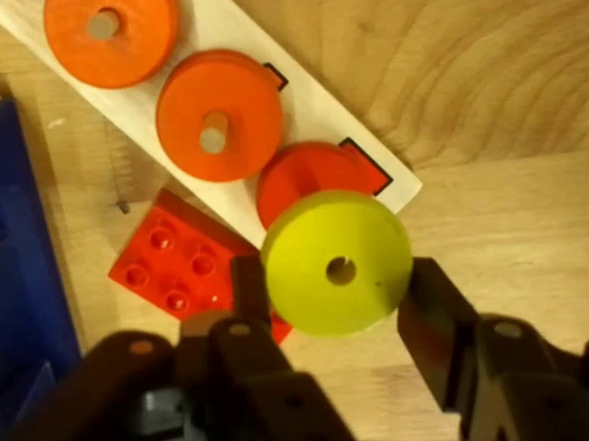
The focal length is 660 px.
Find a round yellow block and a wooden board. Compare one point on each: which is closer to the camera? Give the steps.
Round yellow block: pixel (335, 248), depth ≈ 15.5 cm
Wooden board: pixel (219, 27), depth ≈ 20.4 cm
Compare the depths: 15.5 < 20.4
Closer to the camera: round yellow block
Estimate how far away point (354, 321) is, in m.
0.160
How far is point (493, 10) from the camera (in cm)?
20.7
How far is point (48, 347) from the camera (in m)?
0.238
